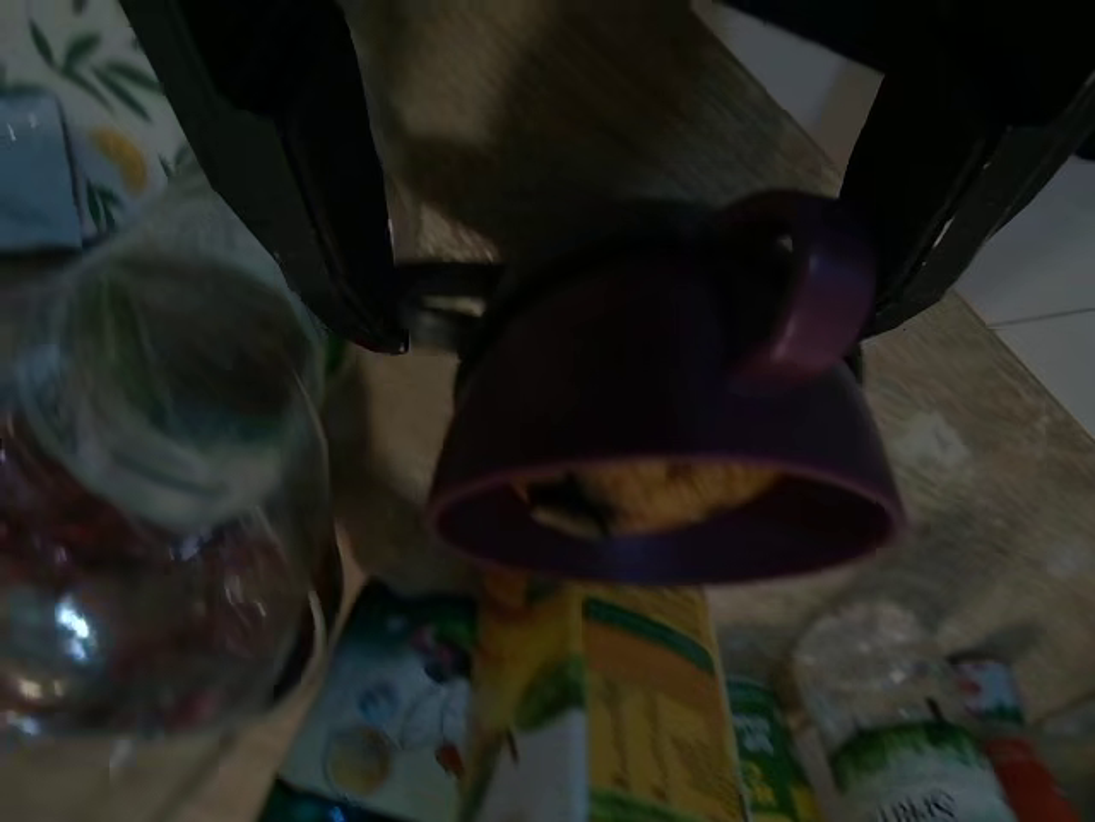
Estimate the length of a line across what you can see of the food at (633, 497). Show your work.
Physical size ≈ 6.5 cm
Opposite edges: (531, 508), (774, 483)
Apparent size = √((774 - 531)² + (508 - 483)²) = 244 px
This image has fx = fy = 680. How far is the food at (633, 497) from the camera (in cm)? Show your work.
Distance from the camera = focal length · physical size / apparent size = 680 · 6.5 / 244 = 18.1 cm
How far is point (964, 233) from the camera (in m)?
0.075
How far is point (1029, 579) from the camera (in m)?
0.301
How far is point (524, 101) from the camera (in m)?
0.174
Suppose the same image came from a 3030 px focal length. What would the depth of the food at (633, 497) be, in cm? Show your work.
Distance from the camera = focal length · physical size / apparent size = 3030 · 6.5 / 244 = 80.7 cm
